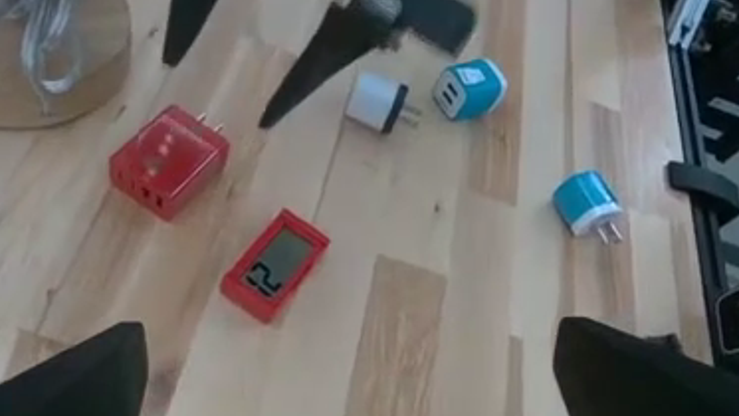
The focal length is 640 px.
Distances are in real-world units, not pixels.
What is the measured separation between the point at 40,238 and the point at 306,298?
0.153 meters

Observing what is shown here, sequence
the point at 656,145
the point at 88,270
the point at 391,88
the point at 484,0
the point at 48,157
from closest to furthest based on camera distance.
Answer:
the point at 88,270
the point at 48,157
the point at 391,88
the point at 656,145
the point at 484,0

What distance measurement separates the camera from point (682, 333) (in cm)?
44.5

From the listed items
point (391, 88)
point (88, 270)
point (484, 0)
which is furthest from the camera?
point (484, 0)

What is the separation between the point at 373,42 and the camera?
31.1 cm

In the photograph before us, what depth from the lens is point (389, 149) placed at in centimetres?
45.9

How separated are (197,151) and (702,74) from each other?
2.129 feet

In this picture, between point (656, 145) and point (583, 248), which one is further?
point (656, 145)

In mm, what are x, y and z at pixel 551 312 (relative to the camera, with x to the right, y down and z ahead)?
(115, 67, 422)

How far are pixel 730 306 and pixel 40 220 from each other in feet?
1.433

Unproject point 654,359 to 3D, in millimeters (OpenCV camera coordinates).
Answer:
(38, 21, 90)

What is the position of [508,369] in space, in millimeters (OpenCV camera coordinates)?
(81, 96, 387)

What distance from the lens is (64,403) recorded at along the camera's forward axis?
0.072 metres

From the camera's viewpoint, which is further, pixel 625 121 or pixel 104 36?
pixel 625 121

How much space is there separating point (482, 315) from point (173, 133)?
218 mm

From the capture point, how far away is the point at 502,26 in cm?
58.5

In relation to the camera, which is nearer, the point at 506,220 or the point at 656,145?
the point at 506,220

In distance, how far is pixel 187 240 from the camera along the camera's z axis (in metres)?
0.368

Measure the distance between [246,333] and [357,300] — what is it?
2.79 inches

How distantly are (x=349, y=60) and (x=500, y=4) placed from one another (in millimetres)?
337

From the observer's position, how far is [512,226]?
0.453m

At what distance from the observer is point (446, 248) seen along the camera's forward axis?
16.72 inches

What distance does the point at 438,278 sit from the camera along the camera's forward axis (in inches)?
16.12
